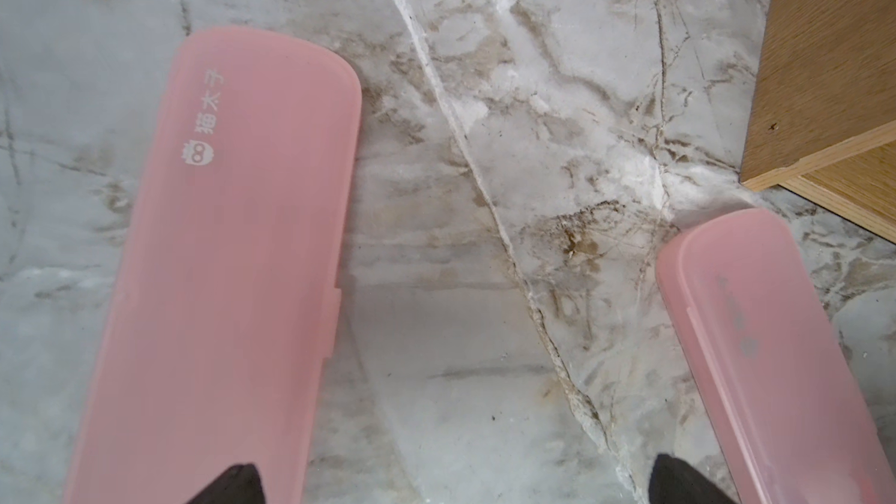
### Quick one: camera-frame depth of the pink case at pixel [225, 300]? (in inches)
6.4 inches.

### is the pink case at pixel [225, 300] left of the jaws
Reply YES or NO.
YES.

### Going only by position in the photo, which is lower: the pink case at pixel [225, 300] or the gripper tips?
The gripper tips.

